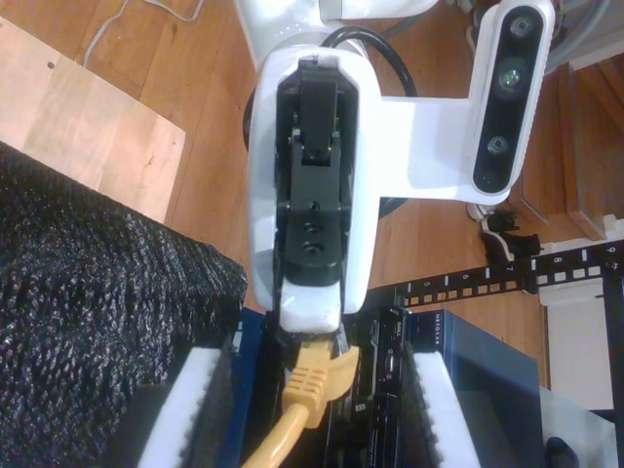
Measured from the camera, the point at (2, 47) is 61.5 cm away.
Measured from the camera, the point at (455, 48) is 280.1 cm away.
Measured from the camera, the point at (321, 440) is 61.4 cm away.
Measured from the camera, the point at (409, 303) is 62.7 cm away.
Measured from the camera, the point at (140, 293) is 58.3 cm away.
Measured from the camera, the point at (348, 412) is 60.1 cm away.
